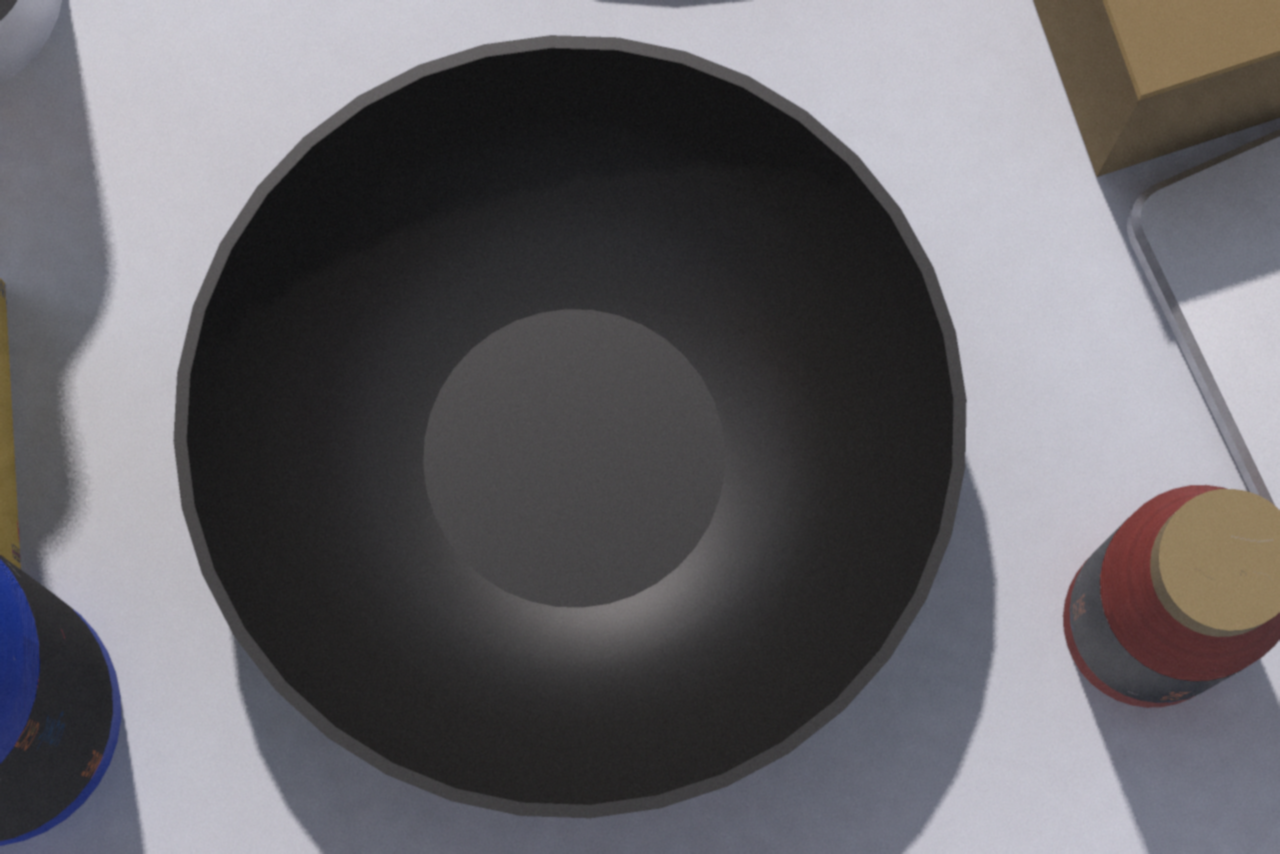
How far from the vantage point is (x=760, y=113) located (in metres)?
0.850

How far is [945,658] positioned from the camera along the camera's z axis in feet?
2.902

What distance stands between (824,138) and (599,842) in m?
0.178

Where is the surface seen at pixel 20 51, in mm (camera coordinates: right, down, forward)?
(-152, -92, 896)

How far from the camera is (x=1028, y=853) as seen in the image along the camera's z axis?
87.7cm

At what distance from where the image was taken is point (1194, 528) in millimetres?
768

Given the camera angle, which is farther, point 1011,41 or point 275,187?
point 1011,41

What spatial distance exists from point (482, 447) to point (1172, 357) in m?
0.171

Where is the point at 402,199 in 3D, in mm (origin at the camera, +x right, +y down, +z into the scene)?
(-57, -54, 875)

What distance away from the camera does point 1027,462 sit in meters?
0.892

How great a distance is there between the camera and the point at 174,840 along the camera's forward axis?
0.877 m

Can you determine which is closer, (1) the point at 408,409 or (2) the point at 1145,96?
(2) the point at 1145,96

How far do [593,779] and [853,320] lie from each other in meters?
0.126

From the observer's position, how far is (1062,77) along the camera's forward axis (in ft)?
2.966

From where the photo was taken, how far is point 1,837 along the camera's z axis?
85.2cm

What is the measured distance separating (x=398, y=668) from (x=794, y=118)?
159 mm

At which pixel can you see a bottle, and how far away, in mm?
(1178, 596), 766 mm
